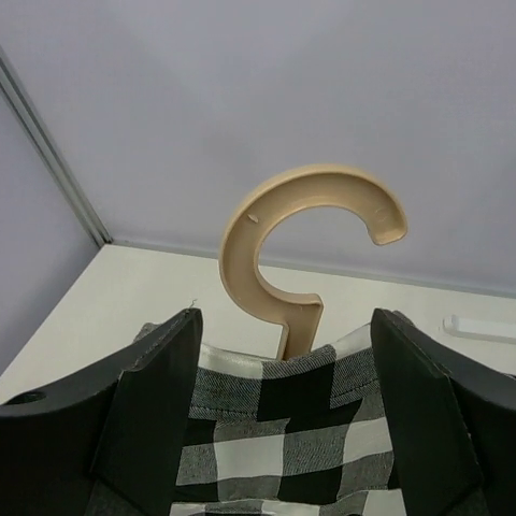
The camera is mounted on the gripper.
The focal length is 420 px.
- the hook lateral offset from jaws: Right: 24 mm
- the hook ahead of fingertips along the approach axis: 45 mm
